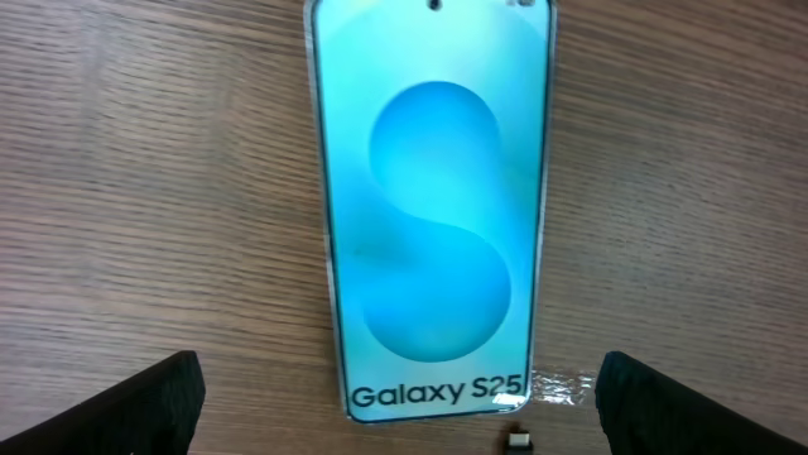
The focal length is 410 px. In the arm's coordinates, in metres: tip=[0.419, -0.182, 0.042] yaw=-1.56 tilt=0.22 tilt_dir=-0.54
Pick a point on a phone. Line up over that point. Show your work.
Phone: pixel (431, 67)
Going straight down, the gripper lands at: (386, 297)
Offset right in the picture ≈ 0.013 m
Offset up in the picture ≈ 0.072 m
Picture right, in the arm's axes = (cos(yaw), sin(yaw)) = (cos(-1.56), sin(-1.56)) = (0.011, -1.000)
Picture up, in the arm's axes = (-sin(yaw), cos(yaw)) = (1.000, 0.011)
Move = offset right × picture right + offset up × picture up = 0.013 × (0.011, -1.000) + 0.072 × (1.000, 0.011) = (0.072, -0.012) m
Goal = tip + move = (0.419, -0.182) + (0.072, -0.012) = (0.491, -0.194) m
Distance to move = √(0.072² + (-0.012)²) = 0.073 m
Lined up before the move (within 0.02 m)? 0.073 ≥ 0.02, so no
